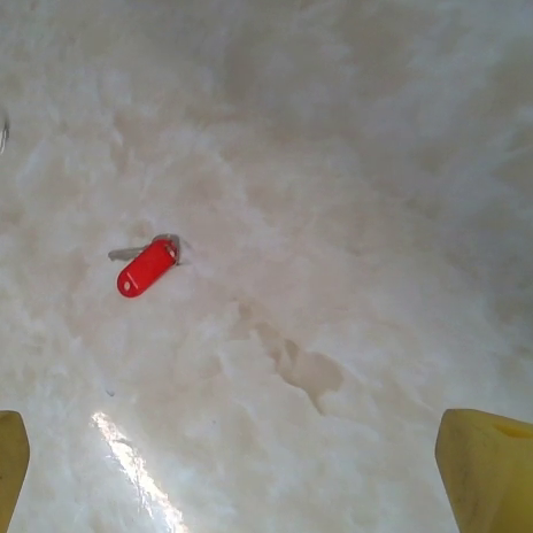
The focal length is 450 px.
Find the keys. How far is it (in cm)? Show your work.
Position in the image: (146, 265)
Opposite edges: (119, 275), (180, 255)
Apparent size = sqrt((180 - 119)^2 + (275 - 255)^2) = 64 px
Actual size ≈ 4.4 cm
Distance = focal length * actual size / apparent size = 450 * 4.4 / 64 = 30.9 cm
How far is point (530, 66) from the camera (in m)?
0.273
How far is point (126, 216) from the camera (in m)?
0.324
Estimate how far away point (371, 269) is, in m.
0.268
